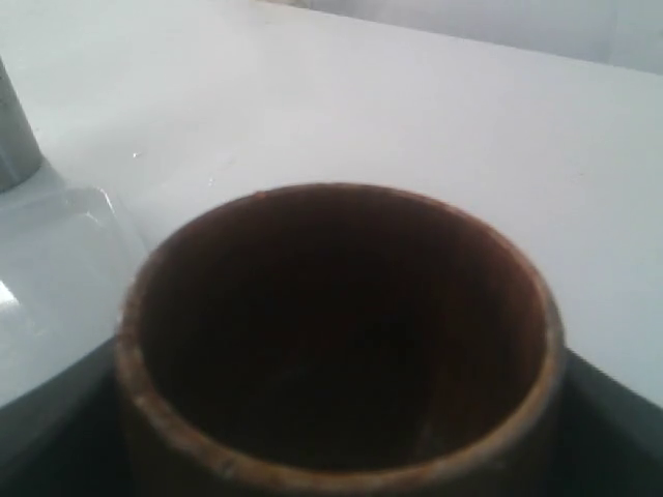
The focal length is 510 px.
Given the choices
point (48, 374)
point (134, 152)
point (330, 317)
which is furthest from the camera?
point (134, 152)

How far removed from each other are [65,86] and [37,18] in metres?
0.309

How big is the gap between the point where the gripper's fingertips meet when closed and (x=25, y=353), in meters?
0.153

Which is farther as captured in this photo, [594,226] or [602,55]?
[602,55]

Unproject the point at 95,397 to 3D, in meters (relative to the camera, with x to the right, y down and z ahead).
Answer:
(-0.035, 0.025, 0.076)

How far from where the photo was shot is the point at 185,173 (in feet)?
1.035

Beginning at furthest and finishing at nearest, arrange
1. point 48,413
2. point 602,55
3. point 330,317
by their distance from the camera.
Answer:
point 602,55 → point 330,317 → point 48,413

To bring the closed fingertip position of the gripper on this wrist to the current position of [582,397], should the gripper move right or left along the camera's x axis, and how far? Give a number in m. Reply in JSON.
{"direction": "right", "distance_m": 0.037}

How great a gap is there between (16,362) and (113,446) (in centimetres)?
15.2

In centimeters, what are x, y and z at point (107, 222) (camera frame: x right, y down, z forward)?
(-12.0, -0.2, 27.8)

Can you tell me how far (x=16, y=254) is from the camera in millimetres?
262

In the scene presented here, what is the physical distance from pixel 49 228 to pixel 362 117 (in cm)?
20.4

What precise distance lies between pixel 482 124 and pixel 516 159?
4.7 centimetres

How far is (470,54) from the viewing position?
1.399 ft

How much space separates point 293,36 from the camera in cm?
51.5

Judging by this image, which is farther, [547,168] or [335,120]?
[335,120]

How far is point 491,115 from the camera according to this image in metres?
0.337

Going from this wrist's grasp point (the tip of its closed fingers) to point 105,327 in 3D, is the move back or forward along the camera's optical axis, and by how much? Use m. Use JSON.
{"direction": "forward", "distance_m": 0.095}

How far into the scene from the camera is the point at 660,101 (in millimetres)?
328

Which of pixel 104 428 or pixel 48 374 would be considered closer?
pixel 104 428

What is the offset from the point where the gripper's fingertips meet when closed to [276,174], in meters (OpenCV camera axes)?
(-0.034, -0.065, 0.184)

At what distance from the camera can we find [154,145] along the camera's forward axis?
35.0 cm

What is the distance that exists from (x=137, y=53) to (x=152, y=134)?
0.664 feet

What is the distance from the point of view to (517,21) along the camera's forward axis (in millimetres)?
450

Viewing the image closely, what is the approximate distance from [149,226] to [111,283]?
0.044 meters

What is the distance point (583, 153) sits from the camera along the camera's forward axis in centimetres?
28.8

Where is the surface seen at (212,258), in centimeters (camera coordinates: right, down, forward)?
(-2.3, 0.6, 10.2)
